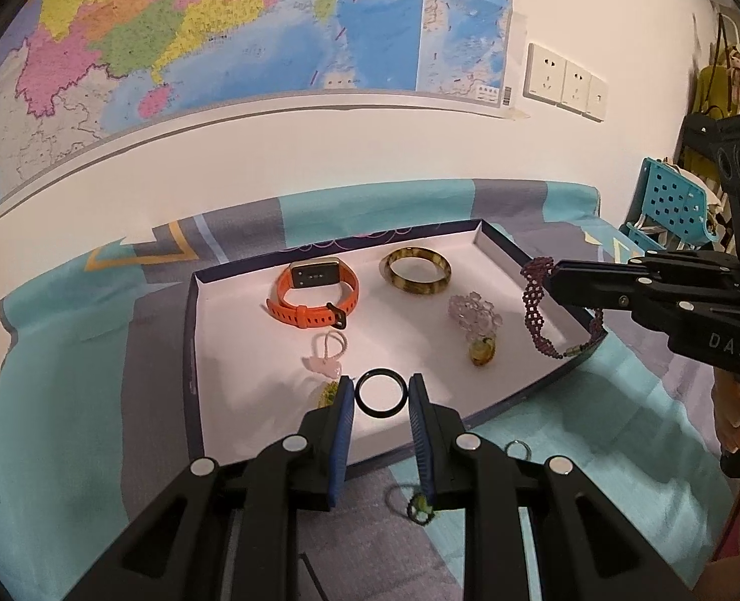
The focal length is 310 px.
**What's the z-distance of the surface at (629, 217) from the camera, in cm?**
It's roughly 66.5 cm from the lens.

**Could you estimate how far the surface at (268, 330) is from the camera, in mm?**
Maybe 228 mm.

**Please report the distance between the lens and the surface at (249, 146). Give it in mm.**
Depth: 269 mm.

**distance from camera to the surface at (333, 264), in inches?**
The surface at (333, 264) sits about 10.0 in away.

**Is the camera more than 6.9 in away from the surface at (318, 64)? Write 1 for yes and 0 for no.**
1

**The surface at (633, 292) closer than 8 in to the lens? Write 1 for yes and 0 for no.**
1

